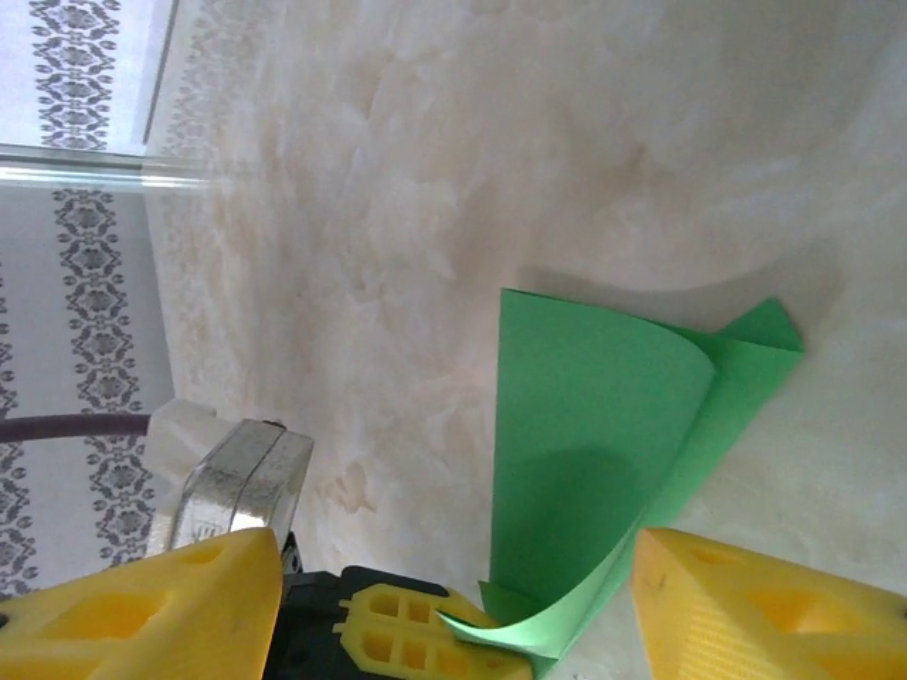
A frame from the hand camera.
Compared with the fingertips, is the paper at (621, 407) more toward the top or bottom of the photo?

top

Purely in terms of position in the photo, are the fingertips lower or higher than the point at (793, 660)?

higher

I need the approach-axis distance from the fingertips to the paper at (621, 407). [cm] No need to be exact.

~6 centimeters

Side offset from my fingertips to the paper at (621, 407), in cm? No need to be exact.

4 centimeters right

